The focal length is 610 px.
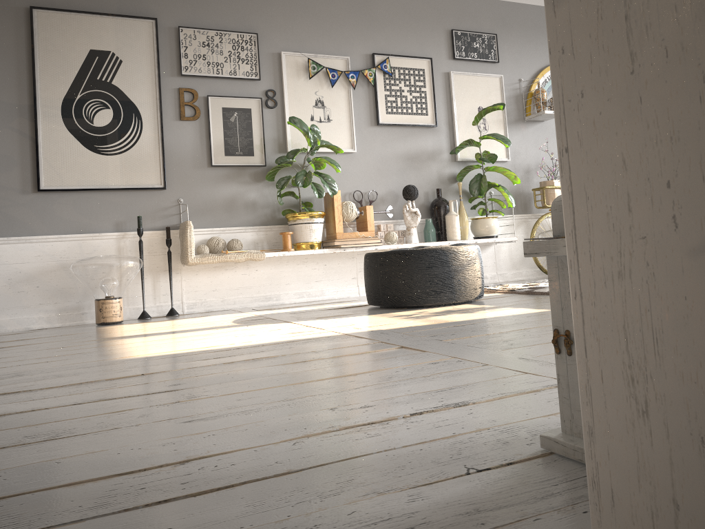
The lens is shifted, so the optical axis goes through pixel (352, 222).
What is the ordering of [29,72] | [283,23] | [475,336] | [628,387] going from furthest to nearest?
[283,23]
[29,72]
[475,336]
[628,387]

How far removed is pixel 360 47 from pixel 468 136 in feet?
4.08

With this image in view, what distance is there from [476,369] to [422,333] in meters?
0.78

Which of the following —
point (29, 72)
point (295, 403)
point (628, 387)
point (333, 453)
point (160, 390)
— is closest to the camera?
point (628, 387)

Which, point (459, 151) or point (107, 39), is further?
point (459, 151)

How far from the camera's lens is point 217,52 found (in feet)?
14.9

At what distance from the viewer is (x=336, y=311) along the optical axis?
3615 mm

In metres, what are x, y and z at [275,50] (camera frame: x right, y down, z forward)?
(-0.60, -1.34, 4.75)

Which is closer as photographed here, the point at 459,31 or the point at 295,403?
the point at 295,403

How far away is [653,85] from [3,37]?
4448mm

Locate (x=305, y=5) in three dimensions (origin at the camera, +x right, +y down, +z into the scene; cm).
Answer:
(-38, -174, 489)

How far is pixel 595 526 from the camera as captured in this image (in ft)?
1.82

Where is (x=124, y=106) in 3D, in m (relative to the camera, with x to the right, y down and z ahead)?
(-1.59, -0.81, 4.23)

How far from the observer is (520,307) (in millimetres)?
3117

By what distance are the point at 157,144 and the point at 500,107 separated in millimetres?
2768

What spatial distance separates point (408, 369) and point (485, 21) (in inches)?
185

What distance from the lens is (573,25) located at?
555mm

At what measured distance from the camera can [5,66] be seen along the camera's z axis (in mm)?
3973

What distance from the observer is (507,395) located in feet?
4.22

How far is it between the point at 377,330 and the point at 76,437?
4.95ft

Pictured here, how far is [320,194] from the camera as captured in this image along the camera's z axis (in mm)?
4391

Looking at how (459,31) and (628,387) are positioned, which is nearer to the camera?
(628,387)

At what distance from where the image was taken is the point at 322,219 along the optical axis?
4.49 m
